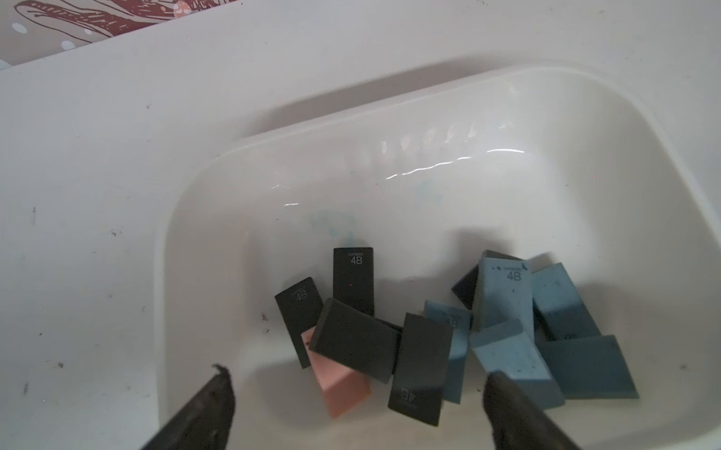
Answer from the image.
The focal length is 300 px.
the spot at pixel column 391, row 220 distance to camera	20 cm
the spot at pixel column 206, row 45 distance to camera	26 cm
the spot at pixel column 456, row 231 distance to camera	20 cm
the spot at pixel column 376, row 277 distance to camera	20 cm
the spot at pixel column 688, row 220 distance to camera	14 cm
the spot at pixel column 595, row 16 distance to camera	24 cm
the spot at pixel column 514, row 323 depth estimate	14 cm
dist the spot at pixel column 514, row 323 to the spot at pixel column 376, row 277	8 cm
